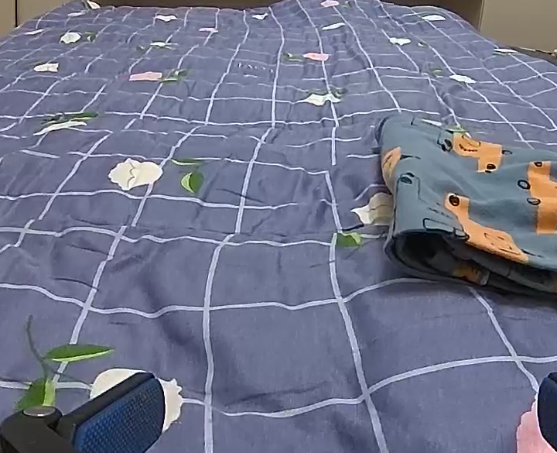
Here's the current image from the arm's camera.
- how about the point at <404, 377>, is it farther than 500 millimetres from the camera
Write 1 for yes and 0 for no.
- 0
- Estimate how far the quilt seen at <34, 231> lies from the point at <172, 313> in the physical scene. Answer N/A if you can't see it.
- approx. 128 millimetres
